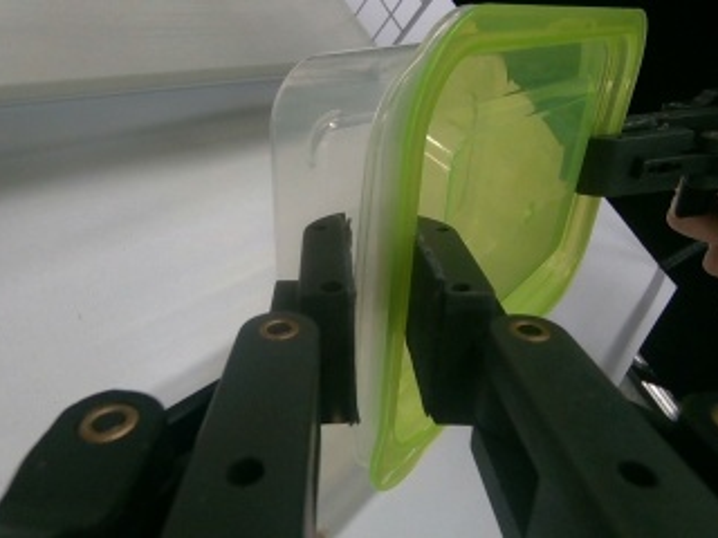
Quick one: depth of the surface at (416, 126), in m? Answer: 0.091 m
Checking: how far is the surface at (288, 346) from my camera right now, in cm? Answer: 7.1 cm
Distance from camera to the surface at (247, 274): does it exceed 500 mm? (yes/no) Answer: no
